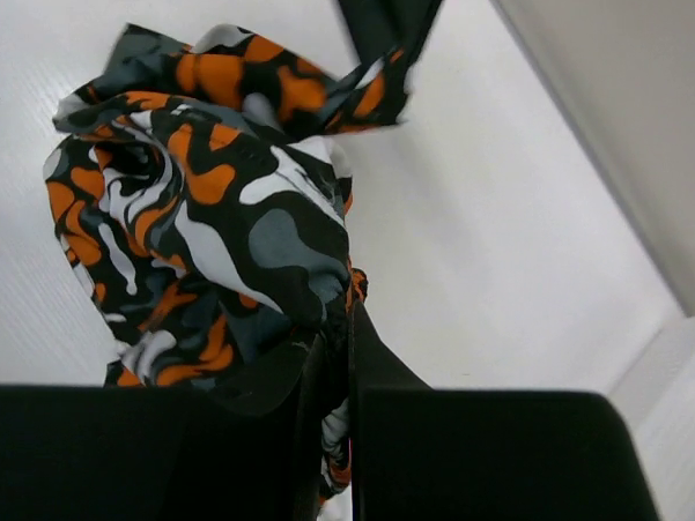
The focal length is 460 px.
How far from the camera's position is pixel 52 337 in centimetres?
35.0

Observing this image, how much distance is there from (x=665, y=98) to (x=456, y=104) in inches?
8.99

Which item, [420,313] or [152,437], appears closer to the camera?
[152,437]

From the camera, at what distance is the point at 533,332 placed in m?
0.502

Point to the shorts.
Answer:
[209,208]

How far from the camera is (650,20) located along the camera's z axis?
44.5cm

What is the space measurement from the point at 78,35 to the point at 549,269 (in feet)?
1.745

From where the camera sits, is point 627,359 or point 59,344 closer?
point 59,344

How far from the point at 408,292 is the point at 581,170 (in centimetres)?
29.7

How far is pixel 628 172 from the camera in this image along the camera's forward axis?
0.564 m

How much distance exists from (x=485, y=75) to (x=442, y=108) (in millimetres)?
81

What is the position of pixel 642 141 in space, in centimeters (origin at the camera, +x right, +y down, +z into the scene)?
(35.5, -14.4, 52.5)

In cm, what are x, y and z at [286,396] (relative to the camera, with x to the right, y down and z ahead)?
(-1.0, 2.2, 7.2)

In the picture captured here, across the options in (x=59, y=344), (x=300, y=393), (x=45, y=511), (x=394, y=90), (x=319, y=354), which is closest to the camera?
(x=45, y=511)

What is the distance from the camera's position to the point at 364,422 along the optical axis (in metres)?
0.031

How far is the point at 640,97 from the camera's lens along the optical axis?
1.631 ft

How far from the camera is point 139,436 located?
0.031 meters

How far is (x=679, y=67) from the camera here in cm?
44.9
